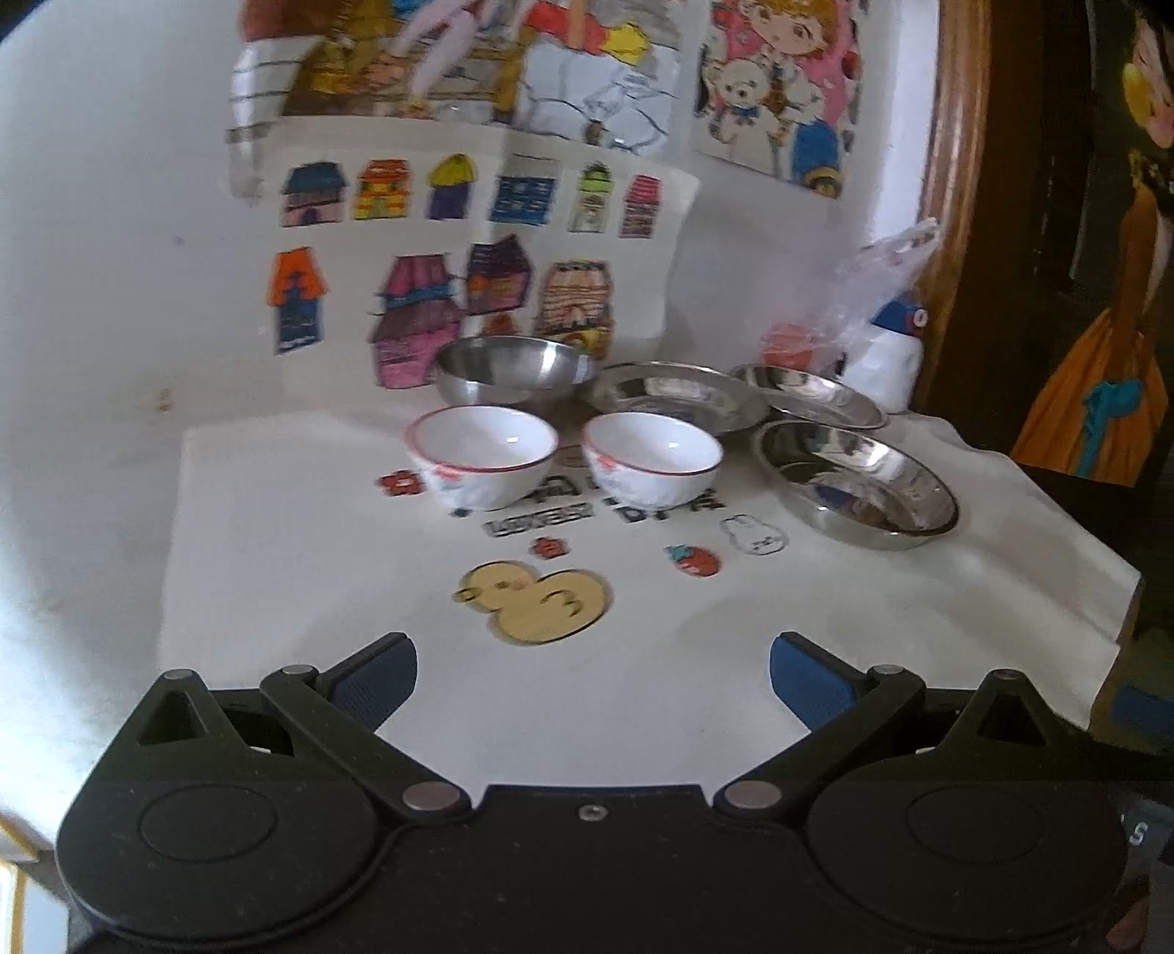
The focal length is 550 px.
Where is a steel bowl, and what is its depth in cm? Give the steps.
Location: (512, 366)
Edges: (434, 368), (591, 376)
Size in the image = √((591 − 434)² + (376 − 368)²) = 157 px
True size ≈ 11.9 cm
Distance from the camera = focal length × true size ÷ size in the image = 550 × 11.9 ÷ 157 = 41.7 cm
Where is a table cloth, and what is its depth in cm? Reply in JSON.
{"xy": [293, 572], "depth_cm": 24.9}
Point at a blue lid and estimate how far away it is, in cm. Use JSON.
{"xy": [898, 318], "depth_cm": 53.1}
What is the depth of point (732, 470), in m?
0.41
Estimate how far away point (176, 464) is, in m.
0.36
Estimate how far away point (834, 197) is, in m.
0.56
